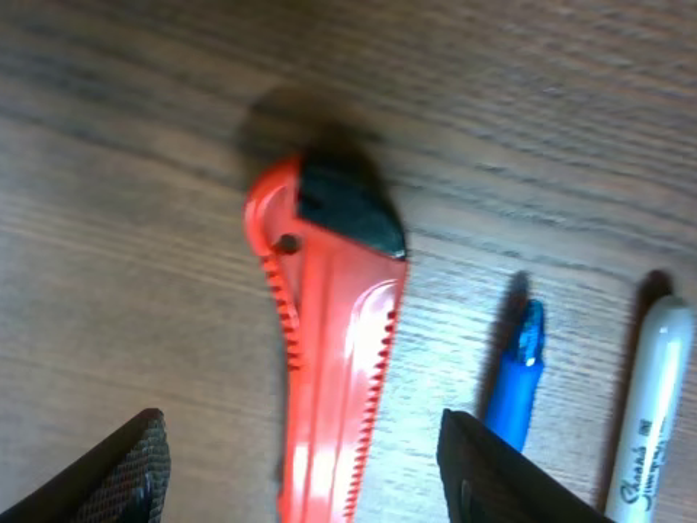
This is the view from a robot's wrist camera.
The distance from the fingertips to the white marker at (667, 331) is 9.5 centimetres.
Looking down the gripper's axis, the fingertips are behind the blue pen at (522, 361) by 3.0 centimetres.
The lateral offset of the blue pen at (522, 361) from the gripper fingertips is 5.7 centimetres to the right.
